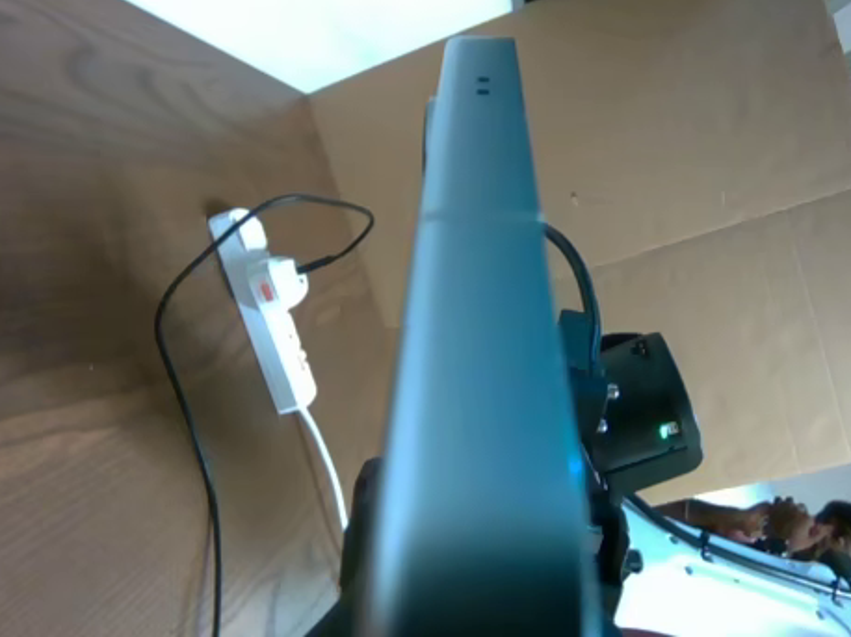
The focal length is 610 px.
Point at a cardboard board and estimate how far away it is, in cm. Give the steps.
Position in the image: (766, 296)
Edges: (732, 228), (792, 475)
Size in the image = √((792 - 732)² + (475 - 228)²) = 254 px
Physical size ≈ 39.1 cm
Distance = focal length · physical size / size in the image = 610 · 39.1 / 254 = 93.9 cm
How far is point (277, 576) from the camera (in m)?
0.52
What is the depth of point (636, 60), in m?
0.89
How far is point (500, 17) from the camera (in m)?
0.91
